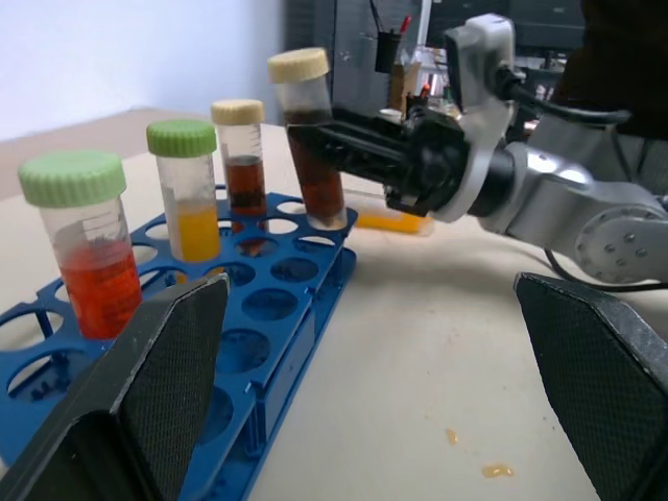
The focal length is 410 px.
How far from the camera would you say the point at (97, 220) is?
It's 6.2 inches away.
Range to the point at (421, 157)?
9.5 inches, roughly.
How much further from the lens than the point at (313, 167) is the point at (88, 105)?
Roughly 16.2 inches.
Of the two, the point at (22, 404) and the point at (455, 396), which one is farther back?
The point at (455, 396) is farther.
What's the range from the camera to the point at (218, 255)?
Somewhere near 9.8 inches.
how far apart the point at (97, 220) and the point at (218, 255)
About 3.7 inches.
Report the point-to-point distance between the point at (22, 404) and the point at (313, 167).
Around 7.3 inches.
